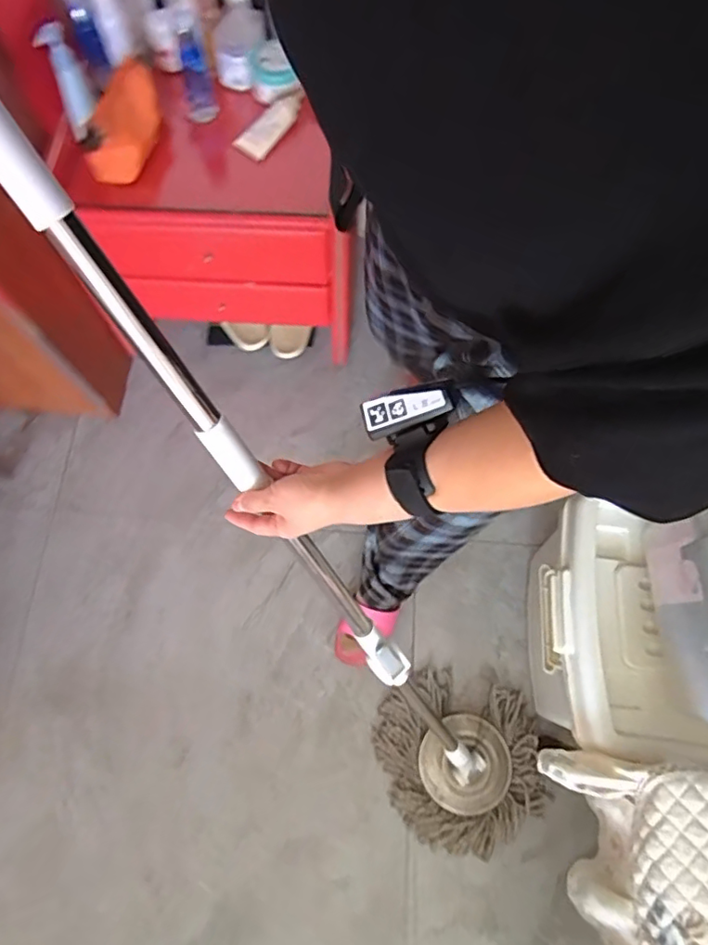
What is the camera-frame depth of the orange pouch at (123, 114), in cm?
93.8
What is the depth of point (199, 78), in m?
0.934
